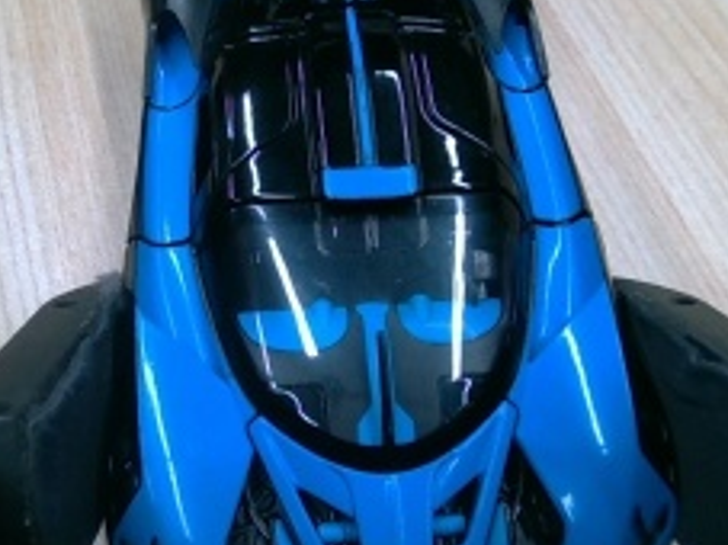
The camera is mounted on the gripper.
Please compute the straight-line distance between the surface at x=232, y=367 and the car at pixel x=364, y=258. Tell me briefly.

Around 19 mm, point to point.

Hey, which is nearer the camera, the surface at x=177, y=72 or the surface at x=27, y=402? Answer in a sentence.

The surface at x=27, y=402 is closer to the camera.

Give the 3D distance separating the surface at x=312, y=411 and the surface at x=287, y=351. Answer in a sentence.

That's roughly 7 mm.

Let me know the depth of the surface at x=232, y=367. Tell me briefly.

74 mm from the camera.

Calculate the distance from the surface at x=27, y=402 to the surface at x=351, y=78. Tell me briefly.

Approximately 50 mm.

